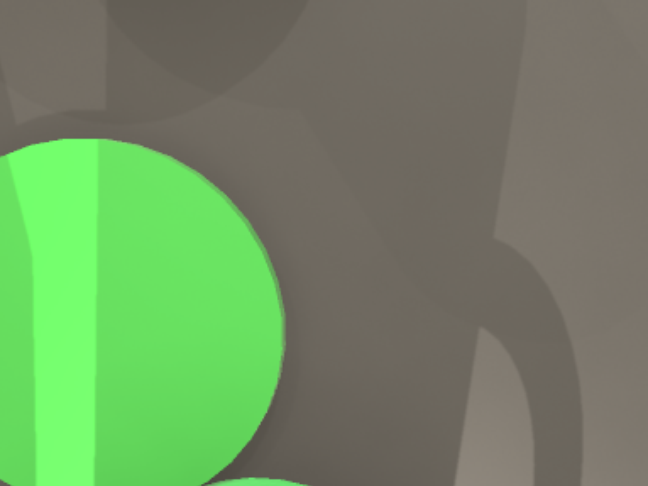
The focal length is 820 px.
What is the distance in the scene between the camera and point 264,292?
0.603 feet

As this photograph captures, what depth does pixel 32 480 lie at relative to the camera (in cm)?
19.8

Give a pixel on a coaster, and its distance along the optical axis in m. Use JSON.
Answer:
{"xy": [95, 324], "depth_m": 0.190}

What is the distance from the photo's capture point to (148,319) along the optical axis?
0.19 metres

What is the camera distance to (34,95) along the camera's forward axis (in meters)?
0.19

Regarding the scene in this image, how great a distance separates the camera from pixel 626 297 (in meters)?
0.18

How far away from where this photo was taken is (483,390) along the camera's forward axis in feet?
0.60

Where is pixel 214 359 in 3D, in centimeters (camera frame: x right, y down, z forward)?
(-2.4, 2.6, 18.8)

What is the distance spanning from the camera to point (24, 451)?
19.7 centimetres

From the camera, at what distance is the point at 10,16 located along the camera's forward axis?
18.8 centimetres
